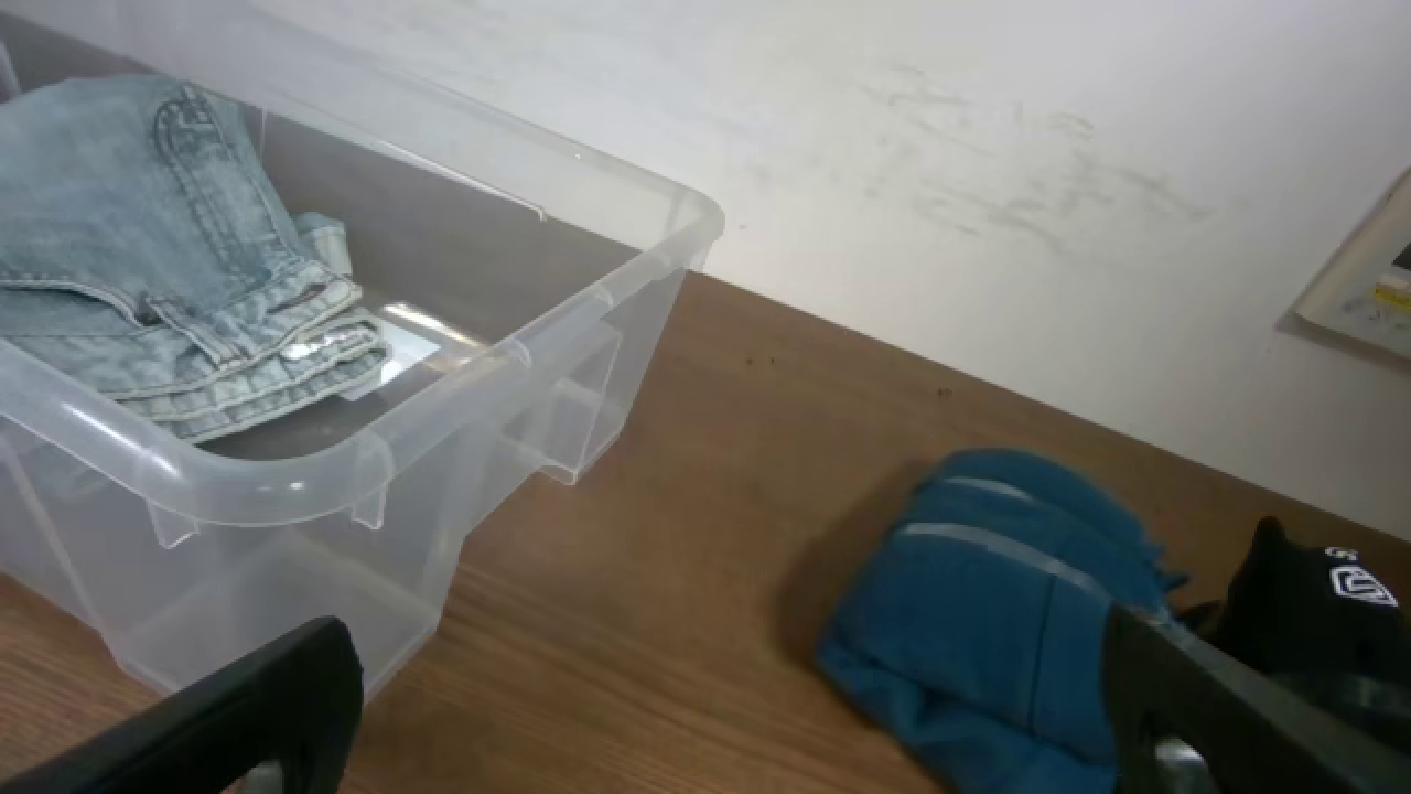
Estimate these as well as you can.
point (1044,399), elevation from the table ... 0.0 centimeters.
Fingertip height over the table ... 16.6 centimeters.
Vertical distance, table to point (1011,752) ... 3.8 centimeters.
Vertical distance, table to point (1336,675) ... 8.9 centimeters.
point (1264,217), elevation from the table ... 19.5 centimeters.
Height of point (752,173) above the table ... 9.5 centimeters.
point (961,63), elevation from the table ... 22.2 centimeters.
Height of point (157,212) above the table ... 5.6 centimeters.
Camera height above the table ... 24.4 centimeters.
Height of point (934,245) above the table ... 9.2 centimeters.
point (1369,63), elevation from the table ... 30.1 centimeters.
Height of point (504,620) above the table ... 0.0 centimeters.
